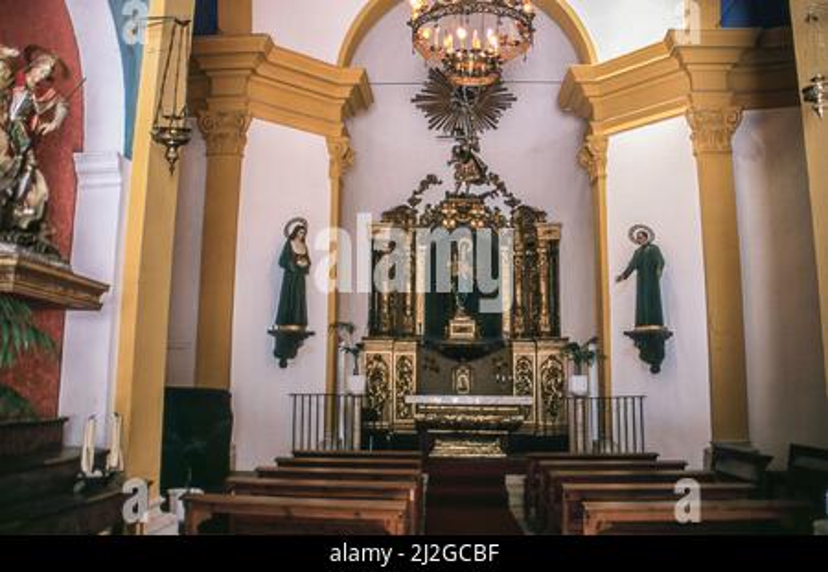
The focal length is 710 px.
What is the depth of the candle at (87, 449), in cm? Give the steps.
Edges: (90, 415), (86, 477)
Real span ≈ 33.7 cm
Span in the image = √((90 − 86)² + (477 − 415)²) = 62 px
Distance from the camera = focal length × real span / span in the image = 710 × 33.7 / 62 = 385.9 cm
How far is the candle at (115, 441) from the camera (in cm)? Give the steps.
Edges: (114, 411), (114, 471)
Real span ≈ 34.7 cm
Span in the image = 471 − 411 = 60 px
Distance from the camera = focal length × real span / span in the image = 710 × 34.7 / 60 = 410.6 cm
